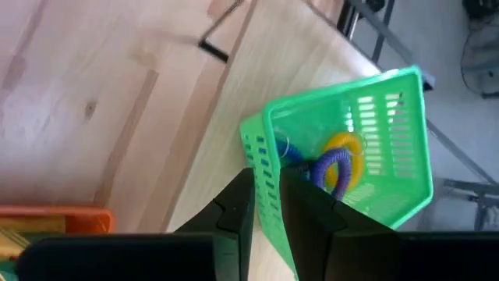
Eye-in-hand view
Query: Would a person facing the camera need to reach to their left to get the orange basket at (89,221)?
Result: no
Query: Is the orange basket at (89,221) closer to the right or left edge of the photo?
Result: left
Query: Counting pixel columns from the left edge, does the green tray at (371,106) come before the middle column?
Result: no
